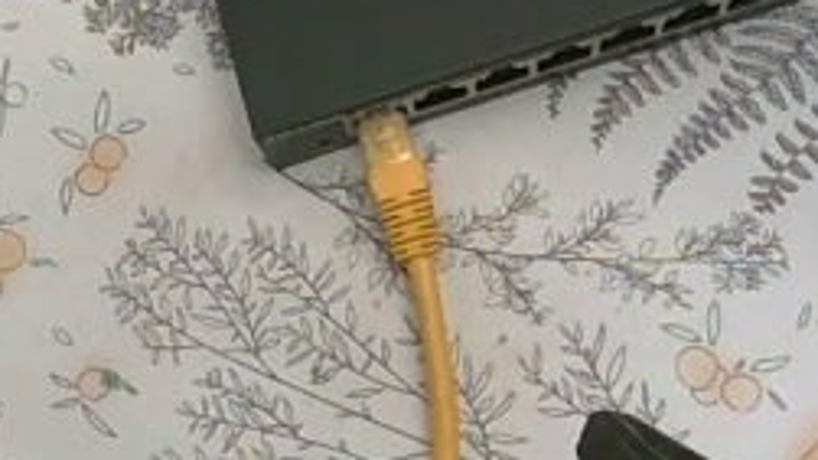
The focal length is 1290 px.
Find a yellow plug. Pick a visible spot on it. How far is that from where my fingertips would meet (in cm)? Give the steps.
Where the fingertips would meet: at (214, 447), depth ≈ 14.9 cm
Yellow plug: at (402, 187), depth ≈ 29.0 cm
Forward = object depth - fingertip depth = 29.0 - 14.9 = 14.1 cm
Right of the fingertips ≈ 4.1 cm
Down from the fingertips ≈ -4.0 cm
Total distance = √(forward² + right² + down²) = √(14.1² + 4.1² + (-4.0)²) = 15.2 cm
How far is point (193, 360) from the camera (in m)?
0.31
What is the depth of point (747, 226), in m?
0.29
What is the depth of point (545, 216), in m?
0.30
